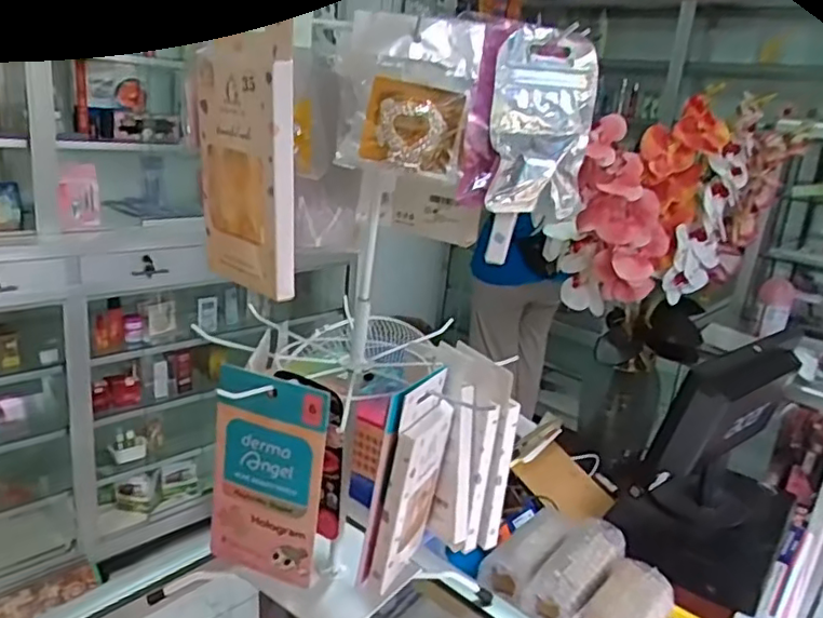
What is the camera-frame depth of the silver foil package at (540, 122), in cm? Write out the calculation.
Edges: (549, 27), (528, 213)
True span across the view ≈ 10.1 cm
Span in pixels = √((549 - 528)² + (213 - 27)²) = 187 px
Focal length ≈ 650 px
Depth = focal length · true span / span in pixels = 650 · 10.1 / 187 = 35.1 cm
